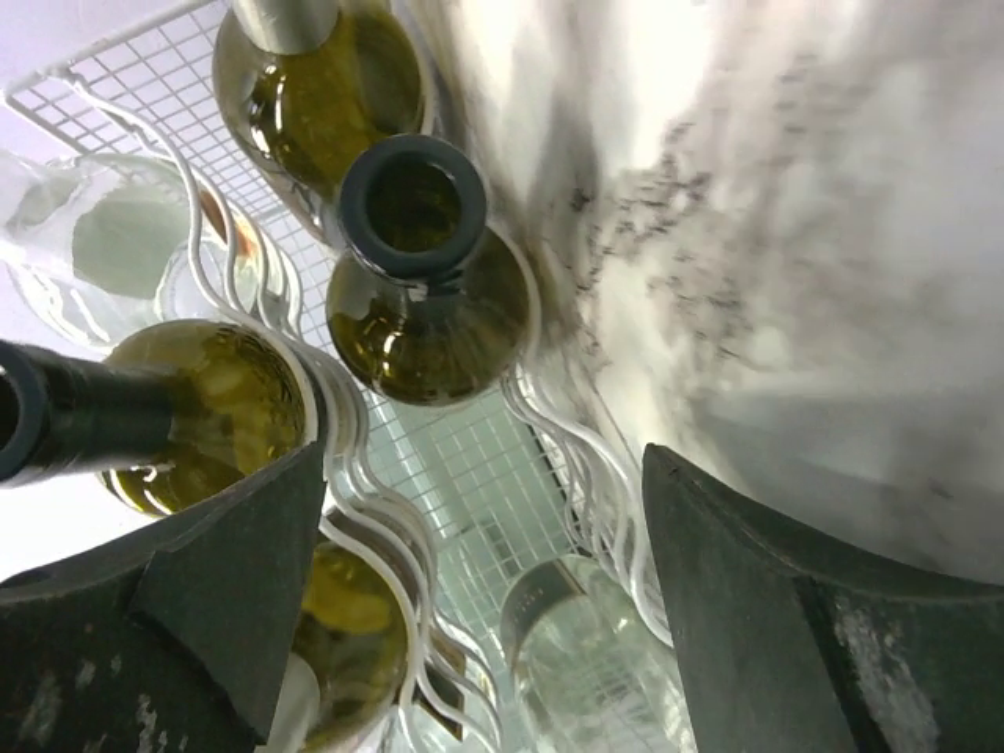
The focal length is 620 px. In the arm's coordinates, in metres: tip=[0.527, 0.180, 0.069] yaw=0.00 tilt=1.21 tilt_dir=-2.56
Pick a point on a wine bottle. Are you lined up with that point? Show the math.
Wine bottle: at (427, 297)
Where the gripper would land if it went straight down: (670, 373)
Error right in the picture ≈ -0.034 m
Error up in the picture ≈ 0.025 m
Picture right, in the arm's axes = (cos(yaw), sin(yaw)) = (cos(0.00), sin(0.00)) = (1.000, 0.000)
Picture up, in the arm's axes = (-sin(yaw), cos(yaw)) = (0.000, 1.000)
Move = error right × picture right + error up × picture up = -0.034 × (1.000, 0.000) + 0.025 × (0.000, 1.000) = (-0.034, 0.025) m
New position = tip + move = (0.527, 0.180) + (-0.034, 0.025) = (0.493, 0.205) m
Distance to move = √((-0.034)² + 0.025²) = 0.042 m
Lined up (within 0.02 m)? 0.042 ≥ 0.02, so no
